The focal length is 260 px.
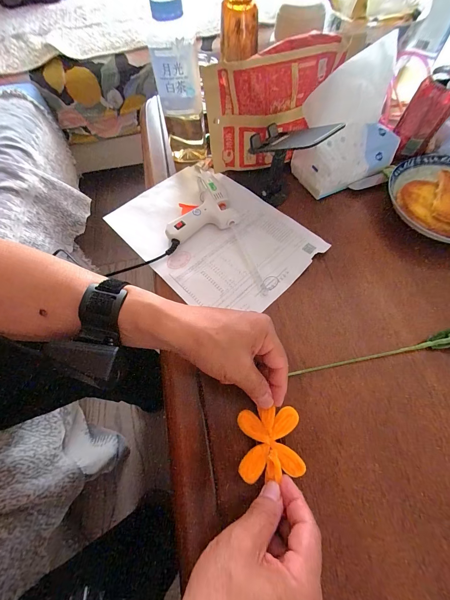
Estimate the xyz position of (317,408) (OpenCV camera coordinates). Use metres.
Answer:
(0.103, 0.121, 0.292)

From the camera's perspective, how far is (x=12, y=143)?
0.585 metres

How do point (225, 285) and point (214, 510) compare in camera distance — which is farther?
point (225, 285)

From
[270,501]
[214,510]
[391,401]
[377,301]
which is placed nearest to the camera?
[270,501]

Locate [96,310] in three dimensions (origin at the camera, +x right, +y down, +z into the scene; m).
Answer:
(-0.119, 0.010, 0.244)

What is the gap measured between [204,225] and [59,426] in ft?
1.580

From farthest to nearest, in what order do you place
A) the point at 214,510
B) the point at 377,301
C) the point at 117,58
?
the point at 117,58, the point at 377,301, the point at 214,510

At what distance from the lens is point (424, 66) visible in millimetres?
534

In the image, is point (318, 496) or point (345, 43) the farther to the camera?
point (345, 43)

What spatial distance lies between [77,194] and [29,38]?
1.691 feet

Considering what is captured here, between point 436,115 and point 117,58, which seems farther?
point 117,58

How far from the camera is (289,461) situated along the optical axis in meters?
0.258

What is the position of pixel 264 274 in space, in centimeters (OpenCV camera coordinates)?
(5.6, -3.6, 37.0)

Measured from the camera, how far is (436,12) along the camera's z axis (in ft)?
1.431

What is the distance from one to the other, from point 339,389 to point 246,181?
0.365 m

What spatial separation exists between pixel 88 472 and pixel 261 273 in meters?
0.523

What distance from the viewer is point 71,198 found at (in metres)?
0.686

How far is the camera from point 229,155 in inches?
18.09

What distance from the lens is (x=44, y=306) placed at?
9.59 inches

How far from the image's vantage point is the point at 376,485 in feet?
0.845

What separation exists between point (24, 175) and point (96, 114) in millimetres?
454

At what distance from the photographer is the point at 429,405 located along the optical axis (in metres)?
0.291

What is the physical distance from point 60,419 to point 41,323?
0.387 meters
